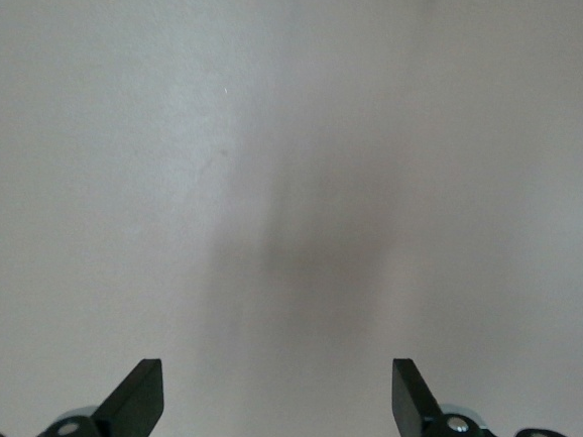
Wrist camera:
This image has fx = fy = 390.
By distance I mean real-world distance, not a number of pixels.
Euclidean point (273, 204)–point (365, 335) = 0.136 m
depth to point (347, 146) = 0.308 m
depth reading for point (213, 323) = 0.314 m
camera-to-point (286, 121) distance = 0.301 m
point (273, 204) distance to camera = 0.308 m
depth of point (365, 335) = 0.329 m
